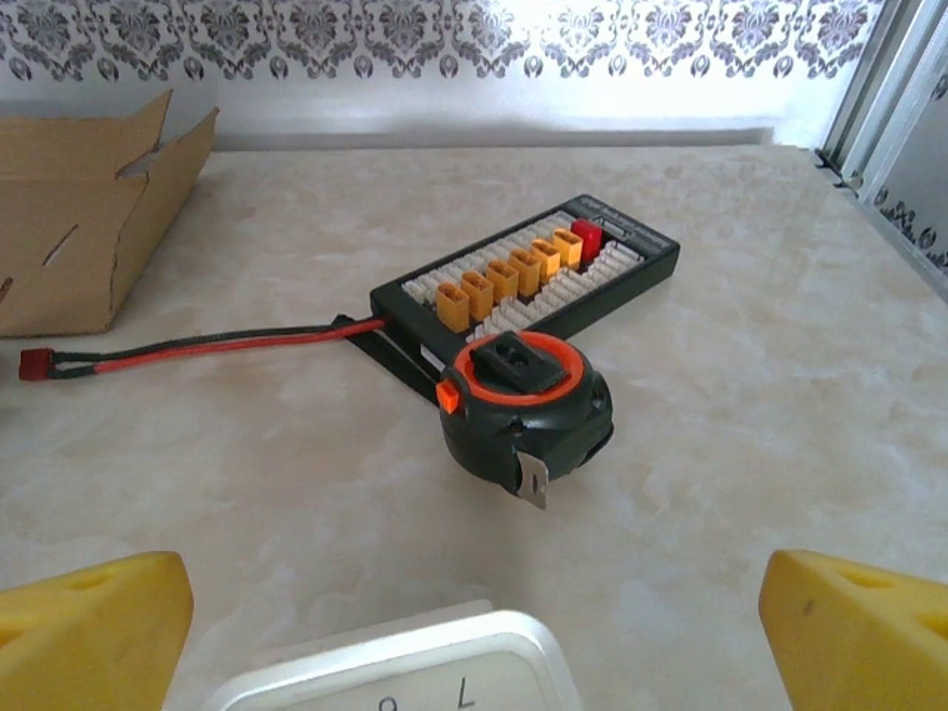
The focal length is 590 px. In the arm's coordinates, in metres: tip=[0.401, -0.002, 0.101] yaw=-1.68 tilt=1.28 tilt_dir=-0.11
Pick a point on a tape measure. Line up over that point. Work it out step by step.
Tape measure: pixel (526, 402)
Where the gripper would land: (480, 697)
Error right in the picture ≈ 0.016 m
Error up in the picture ≈ 0.081 m
Picture right, in the arm's axes = (cos(yaw), sin(yaw)) = (cos(-1.68), sin(-1.68)) = (-0.109, -0.994)
Picture up, in the arm's axes = (-sin(yaw), cos(yaw)) = (0.994, -0.109)
Move = error right × picture right + error up × picture up = 0.016 × (-0.109, -0.994) + 0.081 × (0.994, -0.109) = (0.079, -0.025) m
Target = tip + move = (0.401, -0.002) + (0.079, -0.025) = (0.480, -0.027) m
Distance to move = √(0.079² + (-0.025)²) = 0.083 m
Lined up to begin with (within 0.02 m)? 0.083 ≥ 0.02, so no
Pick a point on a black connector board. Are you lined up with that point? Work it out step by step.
Black connector board: pixel (541, 267)
Where the gripper would land: (480, 697)
Error right in the picture ≈ 0.031 m
Error up in the picture ≈ 0.183 m
Picture right, in the arm's axes = (cos(yaw), sin(yaw)) = (cos(-1.68), sin(-1.68)) = (-0.109, -0.994)
Picture up, in the arm's axes = (-sin(yaw), cos(yaw)) = (0.994, -0.109)
Move = error right × picture right + error up × picture up = 0.031 × (-0.109, -0.994) + 0.183 × (0.994, -0.109) = (0.179, -0.051) m
Target = tip + move = (0.401, -0.002) + (0.179, -0.051) = (0.580, -0.053) m
Distance to move = √(0.179² + (-0.051)²) = 0.186 m
Lined up (within 0.02 m)? 0.186 ≥ 0.02, so no
